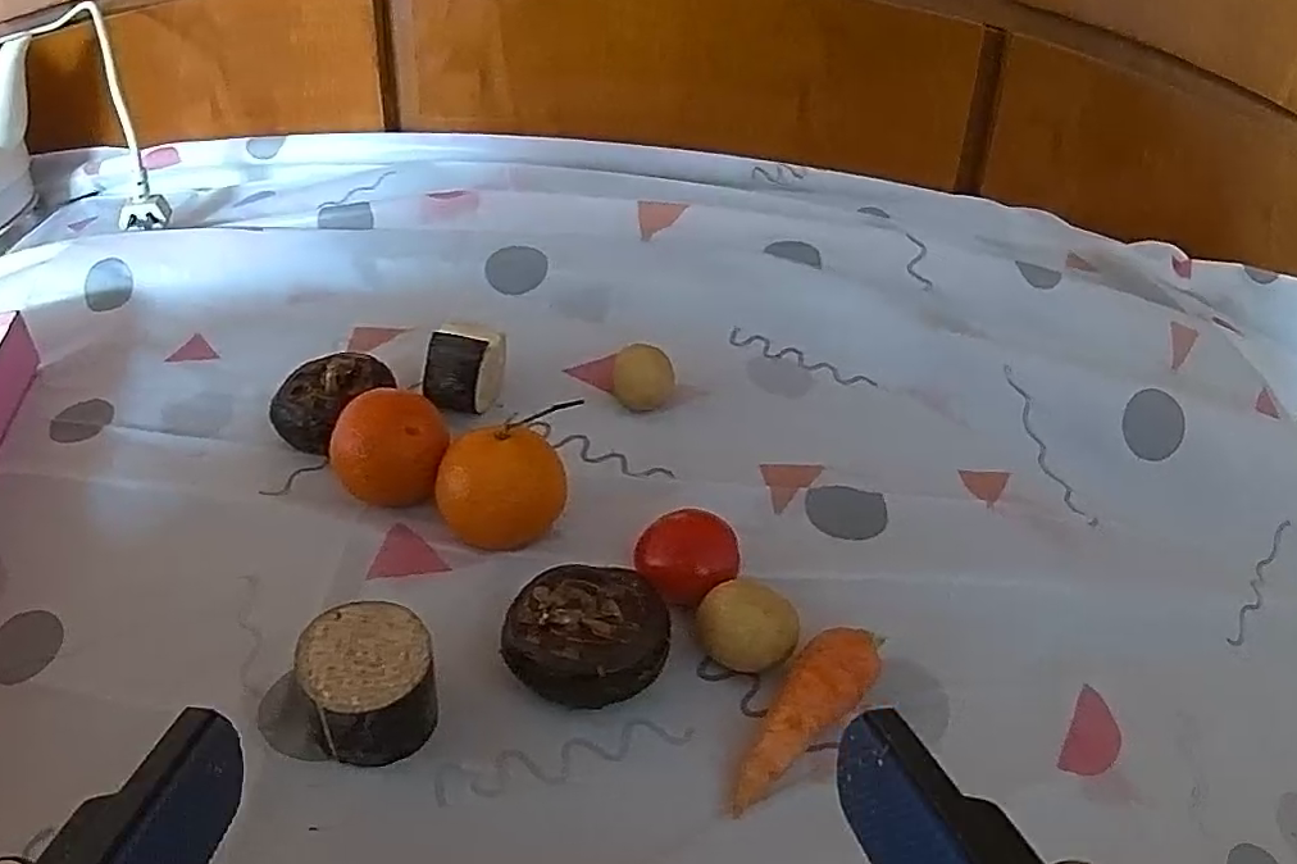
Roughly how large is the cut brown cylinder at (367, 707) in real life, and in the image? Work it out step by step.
True size ≈ 4.2 cm
Edge pixels: (356, 601), (374, 766)
Size in pixels = √((374 - 356)² + (766 - 601)²) = 166 px
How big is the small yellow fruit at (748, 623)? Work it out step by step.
True size ≈ 2.4 cm
Edge pixels: (727, 666), (767, 586)
Size in pixels = √((767 - 727)² + (666 - 586)²) = 89 px
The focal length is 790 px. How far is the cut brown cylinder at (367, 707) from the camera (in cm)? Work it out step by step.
Depth = focal length × true size / size in pixels = 790 × 4.2 / 166 = 20.0 cm
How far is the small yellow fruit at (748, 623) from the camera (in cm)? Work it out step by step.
Depth = focal length × true size / size in pixels = 790 × 2.4 / 89 = 21.3 cm
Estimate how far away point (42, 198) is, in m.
0.494
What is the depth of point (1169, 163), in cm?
37.4
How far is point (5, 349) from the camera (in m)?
0.288
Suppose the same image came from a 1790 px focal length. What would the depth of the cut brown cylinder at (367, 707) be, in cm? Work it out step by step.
Depth = focal length × true size / size in pixels = 1790 × 4.2 / 166 = 45.3 cm
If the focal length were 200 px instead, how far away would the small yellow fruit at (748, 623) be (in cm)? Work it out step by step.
Depth = focal length × true size / size in pixels = 200 × 2.4 / 89 = 5.4 cm
